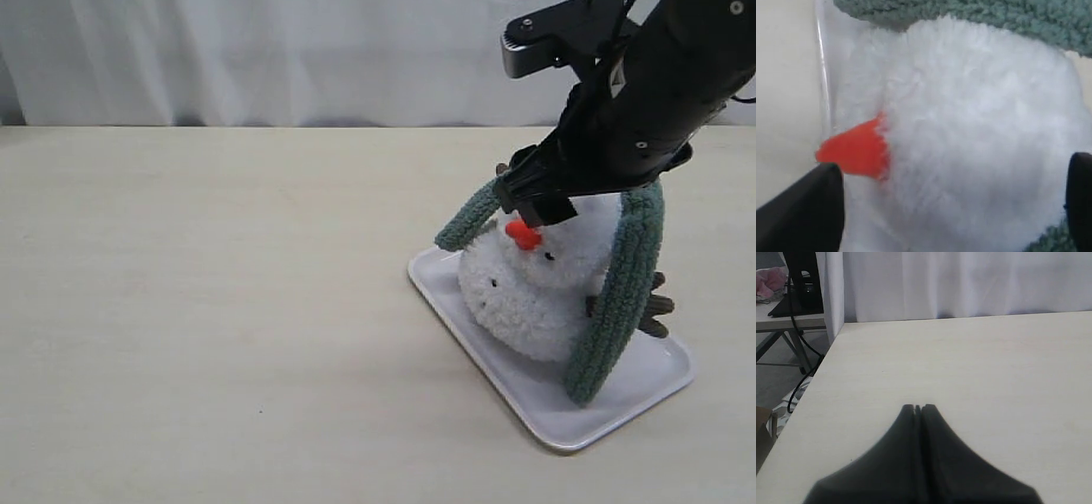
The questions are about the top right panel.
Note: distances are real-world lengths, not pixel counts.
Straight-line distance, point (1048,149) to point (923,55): 5 centimetres.
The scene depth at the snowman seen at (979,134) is 13 centimetres.
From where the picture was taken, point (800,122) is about 30 centimetres away.
